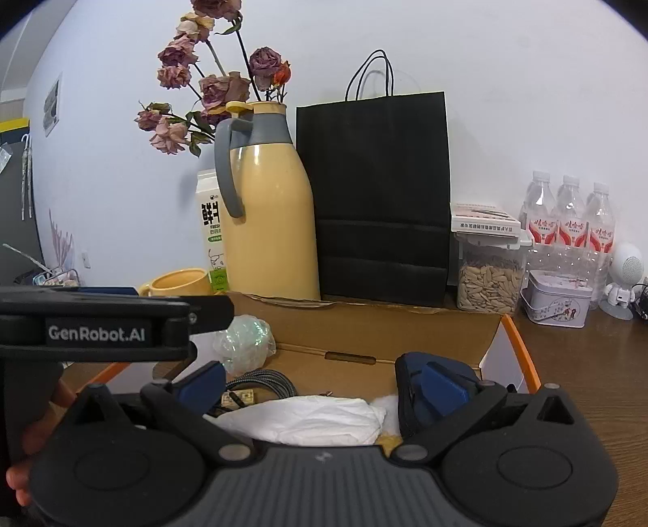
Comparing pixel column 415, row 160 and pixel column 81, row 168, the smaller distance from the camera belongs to pixel column 415, row 160.
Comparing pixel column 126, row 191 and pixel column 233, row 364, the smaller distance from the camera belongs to pixel column 233, row 364.
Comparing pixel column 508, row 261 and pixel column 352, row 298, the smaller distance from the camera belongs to pixel column 508, row 261.
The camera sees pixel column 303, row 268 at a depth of 41 cm.
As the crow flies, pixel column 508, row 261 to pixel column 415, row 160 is 19 cm.
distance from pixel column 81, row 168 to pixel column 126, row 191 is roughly 49 cm
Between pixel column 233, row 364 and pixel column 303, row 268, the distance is 17 cm.
